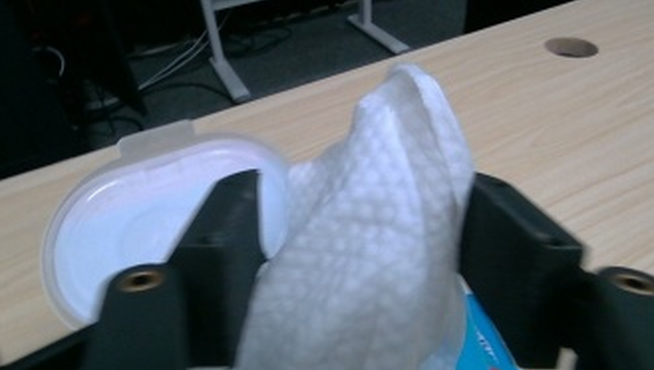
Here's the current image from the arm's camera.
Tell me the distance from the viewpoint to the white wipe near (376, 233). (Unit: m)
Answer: 0.080
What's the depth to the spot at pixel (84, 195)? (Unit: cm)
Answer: 14.5
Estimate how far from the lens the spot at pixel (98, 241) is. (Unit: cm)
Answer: 14.2
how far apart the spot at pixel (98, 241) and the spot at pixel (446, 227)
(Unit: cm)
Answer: 11.4
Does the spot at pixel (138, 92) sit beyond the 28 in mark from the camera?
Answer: yes
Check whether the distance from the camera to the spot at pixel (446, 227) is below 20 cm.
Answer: yes
